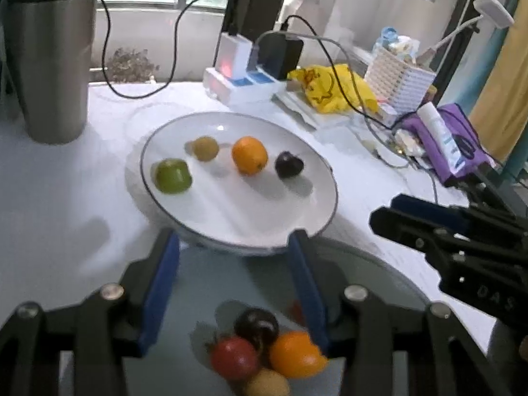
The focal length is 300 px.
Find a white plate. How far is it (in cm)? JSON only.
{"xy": [309, 209], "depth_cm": 26.1}
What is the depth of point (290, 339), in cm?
15.0
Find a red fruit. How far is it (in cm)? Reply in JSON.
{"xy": [234, 358], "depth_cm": 13.7}
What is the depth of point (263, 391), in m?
0.126
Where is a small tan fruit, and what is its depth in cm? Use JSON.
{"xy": [206, 148], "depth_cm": 28.0}
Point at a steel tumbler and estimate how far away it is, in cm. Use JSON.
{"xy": [50, 60], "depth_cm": 20.7}
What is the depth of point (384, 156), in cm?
37.9
